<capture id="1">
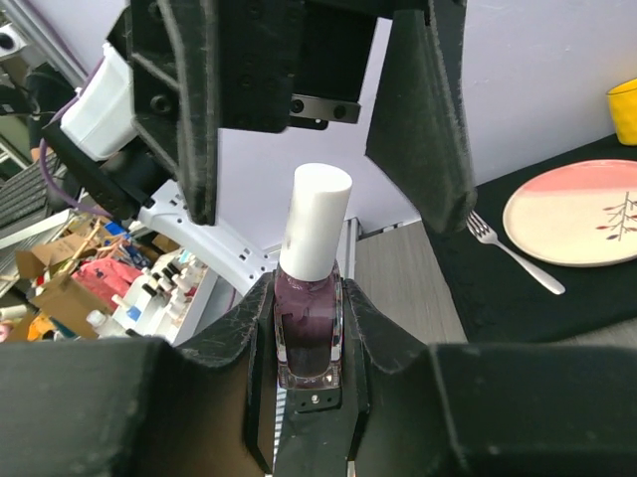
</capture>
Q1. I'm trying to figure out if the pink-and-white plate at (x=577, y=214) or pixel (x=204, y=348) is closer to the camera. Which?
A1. Pixel (x=204, y=348).

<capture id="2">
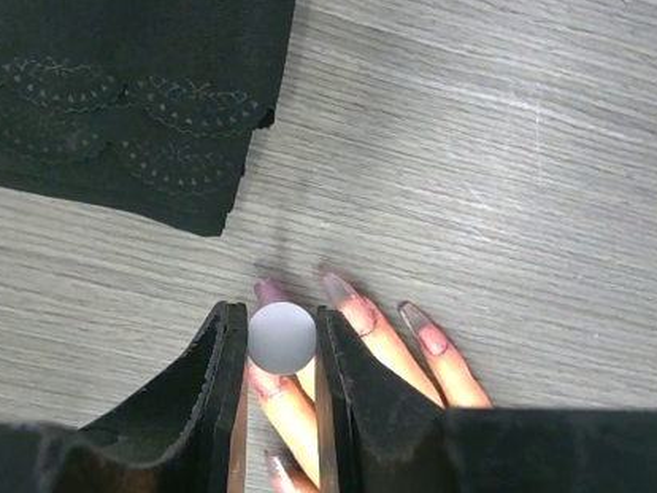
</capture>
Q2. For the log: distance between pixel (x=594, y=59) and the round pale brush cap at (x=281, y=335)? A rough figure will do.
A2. 12 centimetres.

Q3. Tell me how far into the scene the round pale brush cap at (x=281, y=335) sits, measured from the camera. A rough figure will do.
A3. 15 centimetres.

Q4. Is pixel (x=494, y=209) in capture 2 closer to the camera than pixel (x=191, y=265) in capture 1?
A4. Yes.

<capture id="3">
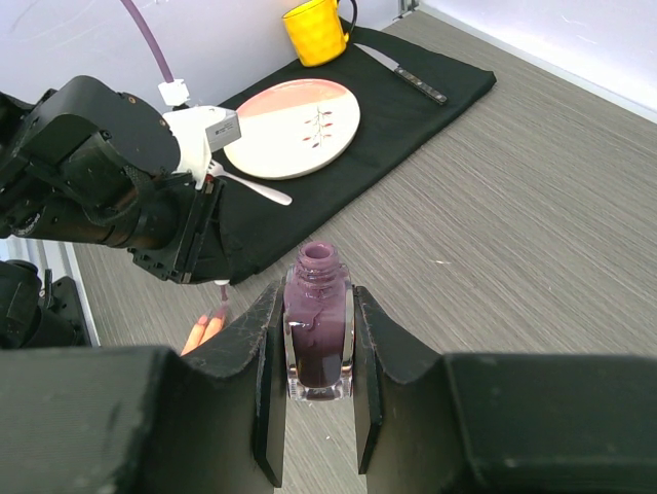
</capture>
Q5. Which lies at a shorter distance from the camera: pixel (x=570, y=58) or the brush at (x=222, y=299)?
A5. The brush at (x=222, y=299).

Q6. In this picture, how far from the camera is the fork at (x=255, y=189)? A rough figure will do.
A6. 55 centimetres.

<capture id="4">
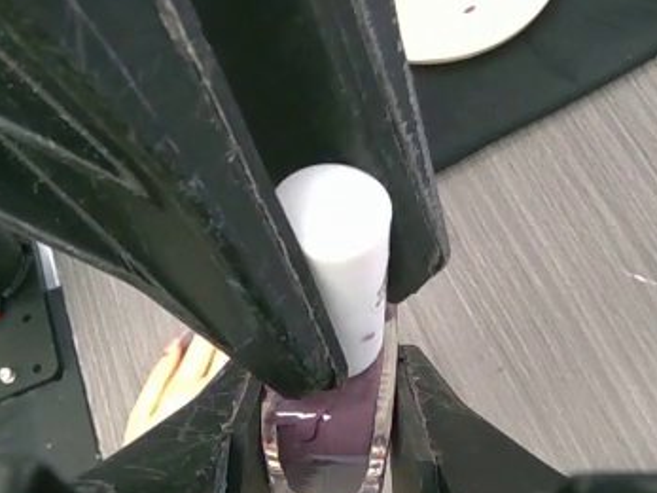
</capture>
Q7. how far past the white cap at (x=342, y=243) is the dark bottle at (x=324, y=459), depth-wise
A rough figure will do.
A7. 2 centimetres.

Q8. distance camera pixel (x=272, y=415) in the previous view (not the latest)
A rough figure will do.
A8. 9 centimetres.

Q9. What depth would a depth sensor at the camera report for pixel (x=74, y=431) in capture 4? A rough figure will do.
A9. 50 centimetres.

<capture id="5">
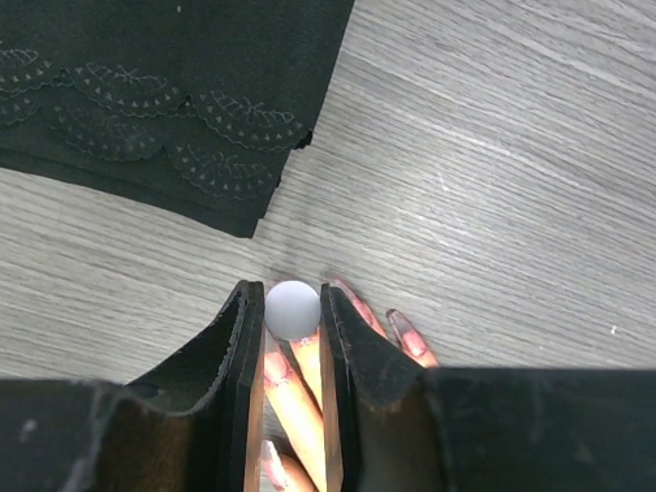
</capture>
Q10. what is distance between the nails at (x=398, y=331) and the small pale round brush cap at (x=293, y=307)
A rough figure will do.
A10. 7 centimetres.

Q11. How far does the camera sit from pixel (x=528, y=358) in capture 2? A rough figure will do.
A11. 23 centimetres.

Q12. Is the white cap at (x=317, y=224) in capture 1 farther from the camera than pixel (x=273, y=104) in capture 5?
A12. No.

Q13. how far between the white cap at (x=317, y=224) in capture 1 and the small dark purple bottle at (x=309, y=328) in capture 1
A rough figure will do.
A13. 3 centimetres.

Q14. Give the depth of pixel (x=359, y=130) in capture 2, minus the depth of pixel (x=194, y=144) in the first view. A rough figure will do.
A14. 9 centimetres.

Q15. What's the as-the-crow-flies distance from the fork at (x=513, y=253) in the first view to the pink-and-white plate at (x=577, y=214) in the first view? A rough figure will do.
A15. 10 centimetres.

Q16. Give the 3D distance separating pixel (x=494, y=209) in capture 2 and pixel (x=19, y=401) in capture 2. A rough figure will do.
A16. 18 centimetres.

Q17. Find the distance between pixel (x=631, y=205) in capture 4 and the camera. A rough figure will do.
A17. 50 centimetres.

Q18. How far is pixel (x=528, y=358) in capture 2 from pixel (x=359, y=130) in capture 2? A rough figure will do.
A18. 11 centimetres.

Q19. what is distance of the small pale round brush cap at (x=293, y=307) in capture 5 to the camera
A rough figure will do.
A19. 15 centimetres.

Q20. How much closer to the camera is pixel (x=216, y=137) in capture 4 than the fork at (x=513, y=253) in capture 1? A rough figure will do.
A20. 47 centimetres.

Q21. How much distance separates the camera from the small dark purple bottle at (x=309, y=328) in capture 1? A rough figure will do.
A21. 11 centimetres.

